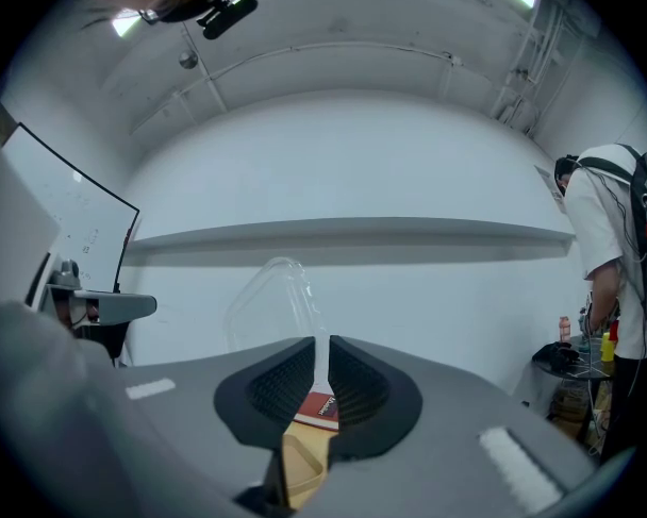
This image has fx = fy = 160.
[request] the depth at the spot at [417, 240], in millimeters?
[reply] 734 mm
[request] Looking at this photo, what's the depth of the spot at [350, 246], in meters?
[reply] 0.755 m
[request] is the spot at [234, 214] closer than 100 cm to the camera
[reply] yes
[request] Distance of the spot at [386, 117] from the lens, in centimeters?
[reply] 88.0 cm
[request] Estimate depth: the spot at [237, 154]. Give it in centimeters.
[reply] 87.0 cm
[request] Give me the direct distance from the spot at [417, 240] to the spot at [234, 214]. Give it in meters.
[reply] 0.901 m
